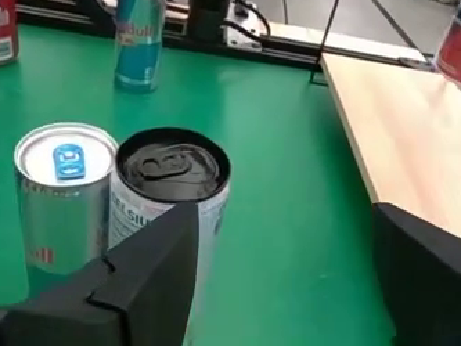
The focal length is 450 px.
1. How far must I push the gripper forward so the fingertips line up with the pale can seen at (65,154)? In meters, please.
Estimated 0.120 m.
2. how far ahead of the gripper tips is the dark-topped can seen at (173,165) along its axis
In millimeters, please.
The dark-topped can seen at (173,165): 101 mm.
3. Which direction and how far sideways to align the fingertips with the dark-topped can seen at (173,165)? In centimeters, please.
It's 4.5 cm left.
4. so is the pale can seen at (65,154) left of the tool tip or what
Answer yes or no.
yes
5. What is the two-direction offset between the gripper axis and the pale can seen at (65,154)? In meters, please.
Go 0.104 m left and 0.031 m down.
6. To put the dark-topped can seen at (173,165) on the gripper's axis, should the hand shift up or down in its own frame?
The gripper should go down.
